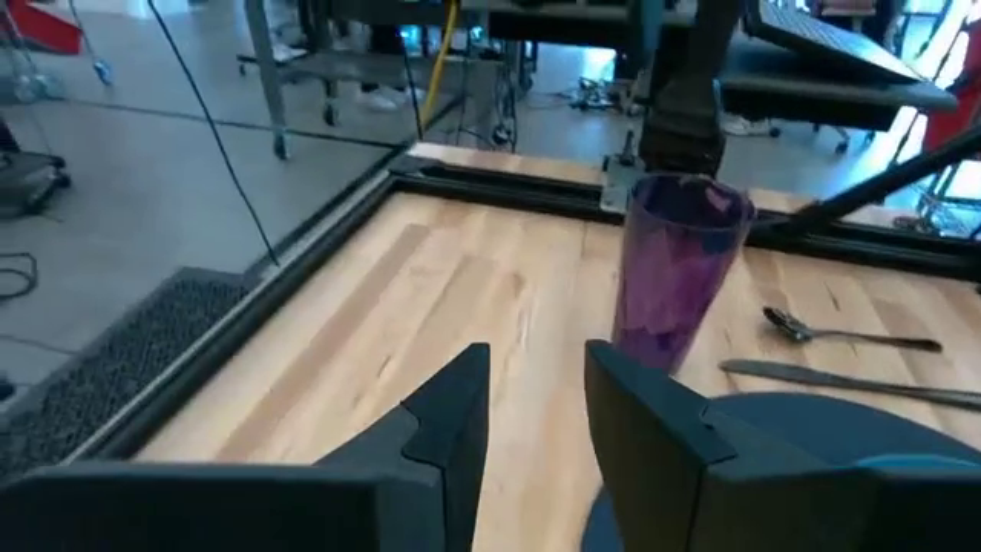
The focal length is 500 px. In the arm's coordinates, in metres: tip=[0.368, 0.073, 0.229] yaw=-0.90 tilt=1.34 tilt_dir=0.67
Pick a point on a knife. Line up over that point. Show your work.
Knife: pixel (764, 368)
Going straight down, the gripper lands: below the image
Gap right in the image ≈ 0.235 m
Gap up in the image ≈ 0.248 m
Image right, in the arm's axes = (cos(yaw), sin(yaw)) = (cos(-0.90), sin(-0.90)) = (0.622, -0.783)
Image up, in the arm's axes = (-sin(yaw), cos(yaw)) = (0.783, 0.622)
Move = gap right × image right + gap up × image up = 0.235 × (0.622, -0.783) + 0.248 × (0.783, 0.622) = (0.340, -0.030) m
Target = tip + move = (0.368, 0.073) + (0.340, -0.030) = (0.708, 0.043) m
Distance to move = √(0.340² + (-0.030)²) = 0.341 m
Already lined up (within 0.02 m)? 0.341 ≥ 0.02, so no
